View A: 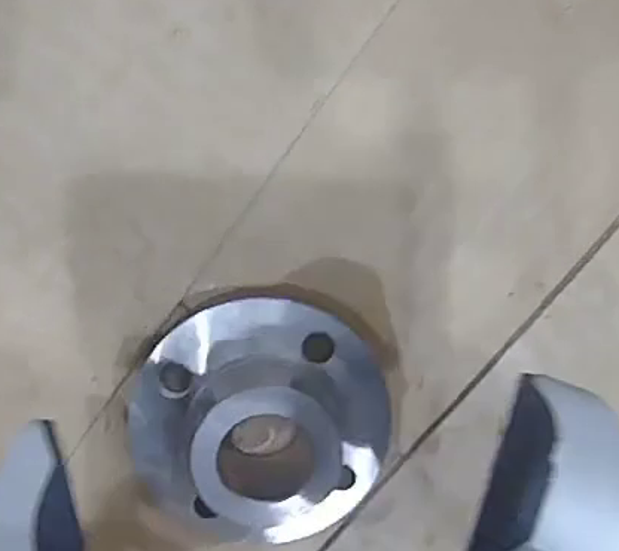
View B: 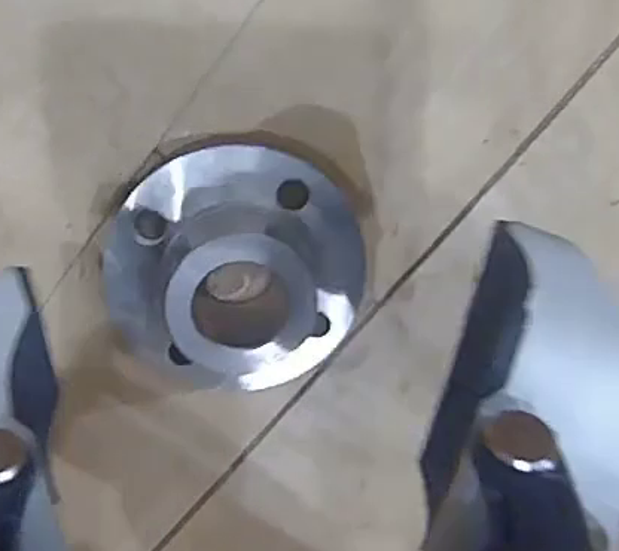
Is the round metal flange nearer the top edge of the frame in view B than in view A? yes
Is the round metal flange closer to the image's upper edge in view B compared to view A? yes
